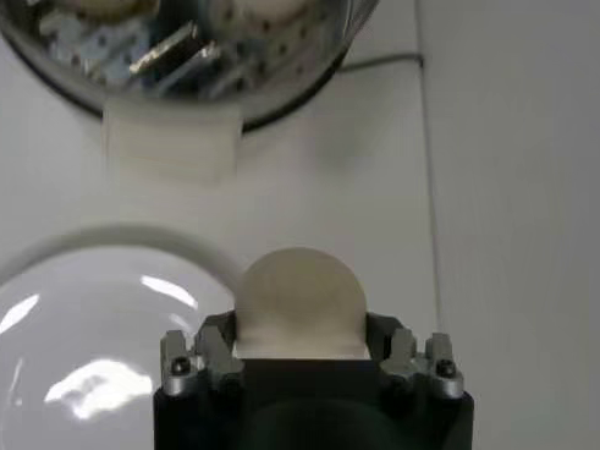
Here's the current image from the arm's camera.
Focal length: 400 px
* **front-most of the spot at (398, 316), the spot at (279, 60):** The spot at (279, 60).
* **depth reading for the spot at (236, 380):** 14.4 cm.
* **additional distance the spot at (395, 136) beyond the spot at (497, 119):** 10.3 cm.
